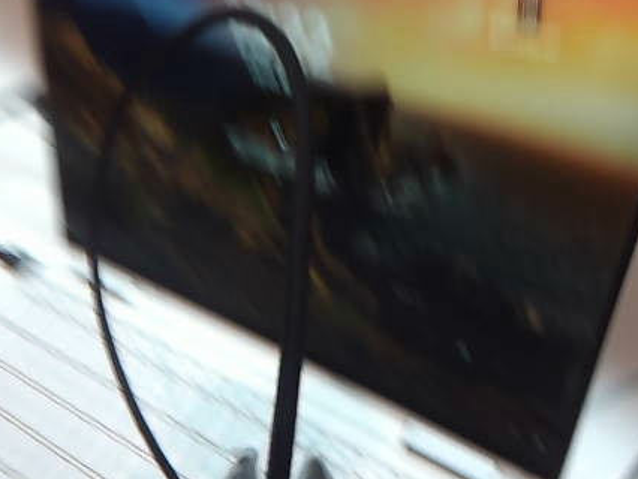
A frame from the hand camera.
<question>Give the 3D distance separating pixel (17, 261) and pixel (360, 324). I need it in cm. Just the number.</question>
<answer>22.4</answer>
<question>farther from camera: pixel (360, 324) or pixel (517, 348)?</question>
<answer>pixel (360, 324)</answer>
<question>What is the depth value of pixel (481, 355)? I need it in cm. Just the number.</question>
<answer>27.6</answer>
